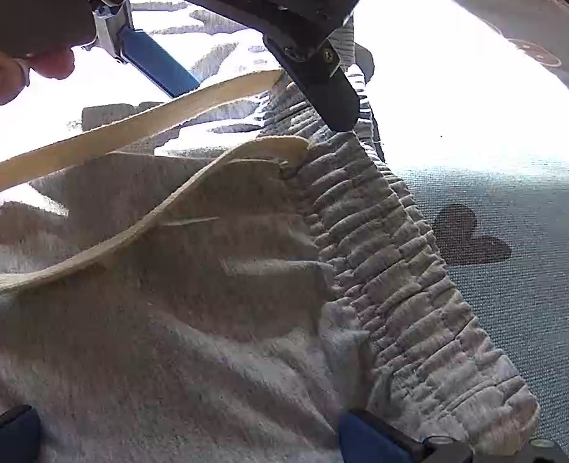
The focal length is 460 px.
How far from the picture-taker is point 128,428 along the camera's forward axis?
126 millimetres

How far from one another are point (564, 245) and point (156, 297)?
0.190 metres

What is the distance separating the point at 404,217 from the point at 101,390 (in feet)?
0.396

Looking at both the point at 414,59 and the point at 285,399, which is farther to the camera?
the point at 414,59

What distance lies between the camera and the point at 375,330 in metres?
0.148

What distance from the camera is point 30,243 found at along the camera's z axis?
16.8cm

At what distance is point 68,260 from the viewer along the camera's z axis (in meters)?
0.156

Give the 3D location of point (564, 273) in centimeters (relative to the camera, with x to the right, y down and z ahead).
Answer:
(13.1, 1.4, 18.8)

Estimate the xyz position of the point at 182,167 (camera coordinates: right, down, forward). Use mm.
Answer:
(-41, -27, 188)

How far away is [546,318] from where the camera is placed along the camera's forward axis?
17.1cm

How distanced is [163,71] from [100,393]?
147mm

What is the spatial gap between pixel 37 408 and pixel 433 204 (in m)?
0.181

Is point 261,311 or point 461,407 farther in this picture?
point 261,311

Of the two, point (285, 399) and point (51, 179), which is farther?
point (51, 179)

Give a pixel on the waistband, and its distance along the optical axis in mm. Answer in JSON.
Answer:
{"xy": [395, 275], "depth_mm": 156}

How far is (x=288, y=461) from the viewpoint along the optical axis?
0.124 metres

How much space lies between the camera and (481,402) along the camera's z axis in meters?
0.115

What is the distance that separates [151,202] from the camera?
0.181 metres
